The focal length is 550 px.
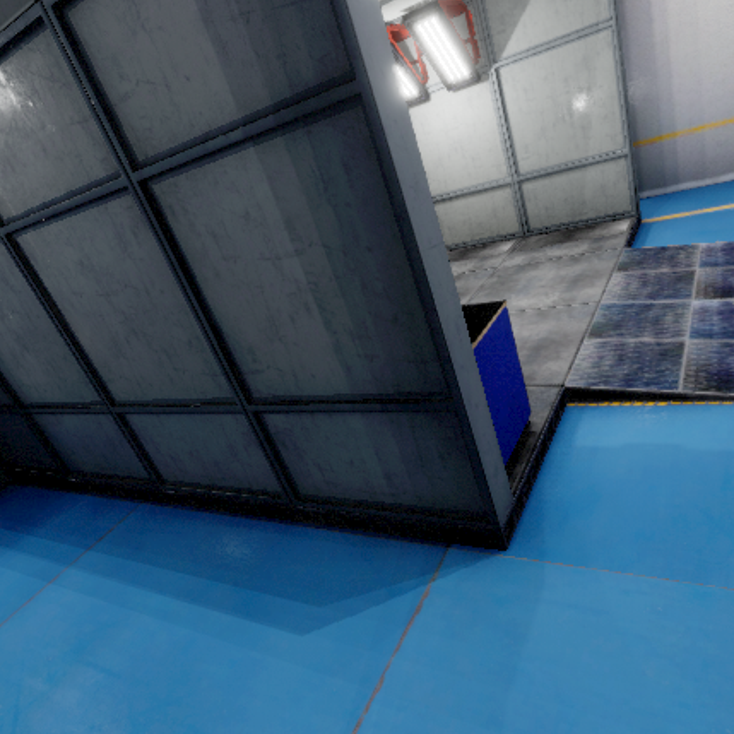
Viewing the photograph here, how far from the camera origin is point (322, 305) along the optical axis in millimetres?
3670

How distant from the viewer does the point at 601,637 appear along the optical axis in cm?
307

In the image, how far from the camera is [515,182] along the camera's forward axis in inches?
399

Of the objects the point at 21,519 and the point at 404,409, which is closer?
the point at 404,409

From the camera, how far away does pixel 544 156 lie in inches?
383

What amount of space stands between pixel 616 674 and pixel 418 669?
1.15 m

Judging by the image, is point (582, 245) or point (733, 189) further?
point (733, 189)

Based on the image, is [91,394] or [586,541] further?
[91,394]

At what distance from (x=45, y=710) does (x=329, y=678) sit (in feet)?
7.48

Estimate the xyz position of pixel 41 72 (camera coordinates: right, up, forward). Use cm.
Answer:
(-217, 196, 388)

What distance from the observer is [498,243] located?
10.6 meters

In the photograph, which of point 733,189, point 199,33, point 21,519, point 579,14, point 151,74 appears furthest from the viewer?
point 733,189

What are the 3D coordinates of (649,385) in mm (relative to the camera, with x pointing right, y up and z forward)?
(2607, -185, 4925)

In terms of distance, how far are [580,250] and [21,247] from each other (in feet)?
24.5

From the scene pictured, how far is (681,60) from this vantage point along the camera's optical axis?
968cm

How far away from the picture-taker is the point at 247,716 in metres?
3.41

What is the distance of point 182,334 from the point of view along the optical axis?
4.59 m

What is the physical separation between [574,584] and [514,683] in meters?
0.79

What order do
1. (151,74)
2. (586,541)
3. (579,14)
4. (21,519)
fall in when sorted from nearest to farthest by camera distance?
(151,74)
(586,541)
(21,519)
(579,14)

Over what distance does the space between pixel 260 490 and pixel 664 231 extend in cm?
766

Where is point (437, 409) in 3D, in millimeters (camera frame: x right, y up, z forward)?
(467, -290, 3557)

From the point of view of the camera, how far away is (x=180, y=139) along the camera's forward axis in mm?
3568

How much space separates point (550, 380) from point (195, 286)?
3445mm
